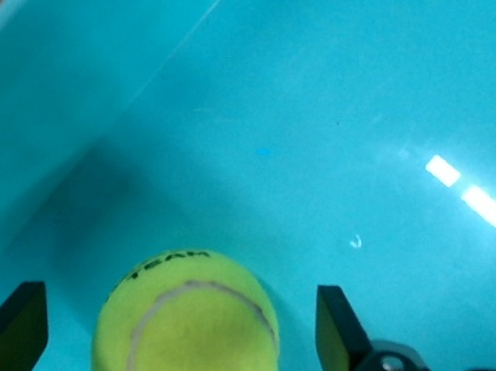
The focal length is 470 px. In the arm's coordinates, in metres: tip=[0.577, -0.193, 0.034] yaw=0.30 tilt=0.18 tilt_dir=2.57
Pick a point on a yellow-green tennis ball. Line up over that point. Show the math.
Yellow-green tennis ball: pixel (184, 342)
Going straight down, the gripper lands at: (185, 296)
Error right in the picture: about 0.005 m
Error up in the picture: about -0.005 m
Picture right, in the arm's axes = (cos(yaw), sin(yaw)) = (cos(0.30), sin(0.30)) = (0.955, 0.296)
Picture up, in the arm's axes = (-sin(yaw), cos(yaw)) = (-0.296, 0.955)
Move = error right * picture right + error up * picture up = 0.005 * (0.955, 0.296) + (-0.005) * (-0.296, 0.955) = (0.006, -0.003) m
Goal = tip + move = (0.577, -0.193) + (0.006, -0.003) = (0.583, -0.196) m
Distance to move = sqrt(0.006^2 + (-0.003)^2) = 0.007 m
Lined up already (within 0.02 m)? 0.007 < 0.02, so yes
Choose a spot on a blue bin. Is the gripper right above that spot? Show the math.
Blue bin: pixel (303, 56)
Going straight down, the gripper lands at: (185, 296)
Error right in the picture: about 0.045 m
Error up in the picture: about 0.090 m
Picture right, in the arm's axes = (cos(yaw), sin(yaw)) = (cos(0.30), sin(0.30)) = (0.955, 0.296)
Picture up, in the arm's axes = (-sin(yaw), cos(yaw)) = (-0.296, 0.955)
Move = error right * picture right + error up * picture up = 0.045 * (0.955, 0.296) + 0.090 * (-0.296, 0.955) = (0.016, 0.099) m
Goal = tip + move = (0.577, -0.193) + (0.016, 0.099) = (0.593, -0.094) m
Distance to move = sqrt(0.016^2 + 0.099^2) = 0.100 m
Lined up (within 0.02 m)? 0.100 >= 0.02, so no
